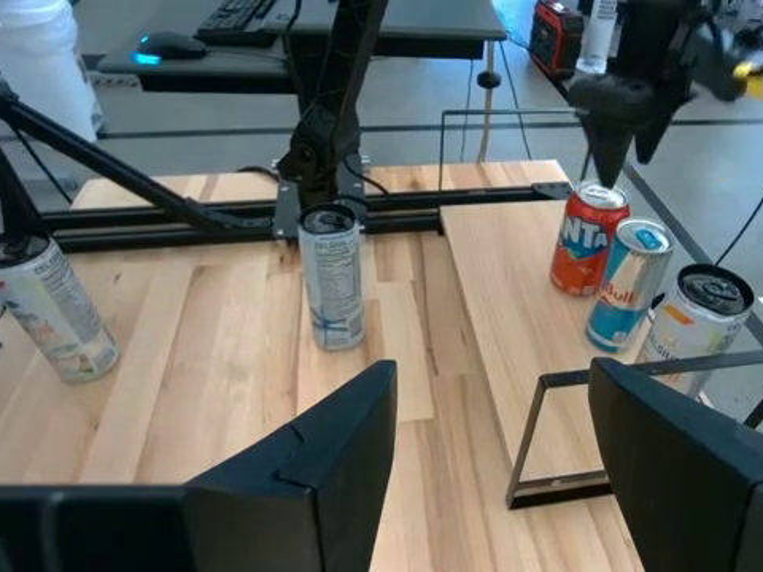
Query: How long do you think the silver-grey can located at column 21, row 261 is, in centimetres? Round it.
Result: 16
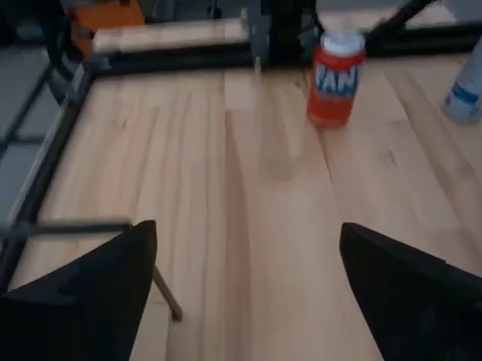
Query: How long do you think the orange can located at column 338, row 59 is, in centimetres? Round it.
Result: 12
